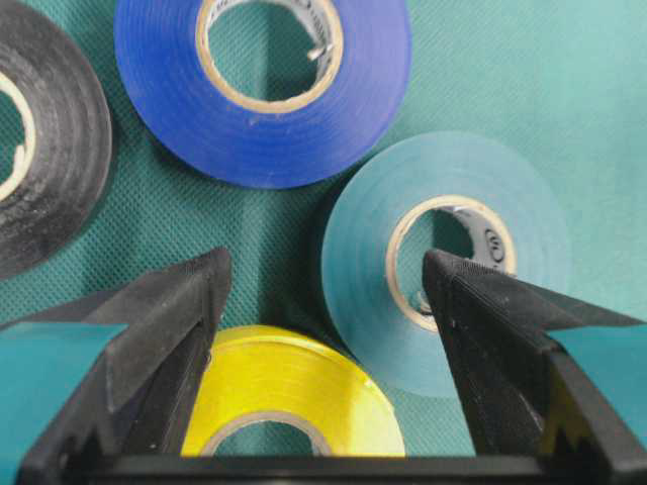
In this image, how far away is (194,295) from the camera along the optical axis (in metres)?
0.137

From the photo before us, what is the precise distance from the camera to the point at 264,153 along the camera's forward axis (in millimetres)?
161

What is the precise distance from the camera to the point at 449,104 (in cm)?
19.0

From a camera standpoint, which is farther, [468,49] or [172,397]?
[468,49]

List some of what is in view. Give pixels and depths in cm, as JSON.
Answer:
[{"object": "blue roll", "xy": [264, 91], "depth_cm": 17.8}, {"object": "yellow roll", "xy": [294, 388], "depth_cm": 16.2}, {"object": "teal roll", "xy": [359, 258], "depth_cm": 16.8}]

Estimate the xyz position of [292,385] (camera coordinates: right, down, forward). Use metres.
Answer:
(-0.005, 0.037, 0.162)

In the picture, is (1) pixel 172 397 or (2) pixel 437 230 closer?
(1) pixel 172 397

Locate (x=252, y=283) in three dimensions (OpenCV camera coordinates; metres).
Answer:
(-0.017, 0.012, 0.177)

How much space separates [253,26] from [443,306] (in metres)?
0.092

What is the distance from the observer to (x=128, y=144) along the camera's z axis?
17.0 centimetres

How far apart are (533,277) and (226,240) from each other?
85 millimetres

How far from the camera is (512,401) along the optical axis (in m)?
0.126

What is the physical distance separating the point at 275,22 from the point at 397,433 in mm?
117

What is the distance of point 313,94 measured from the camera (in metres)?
0.164

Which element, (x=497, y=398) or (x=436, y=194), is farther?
(x=436, y=194)

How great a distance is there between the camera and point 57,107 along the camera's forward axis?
0.493 ft

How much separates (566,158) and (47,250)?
0.496 ft

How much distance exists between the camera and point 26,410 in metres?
0.086
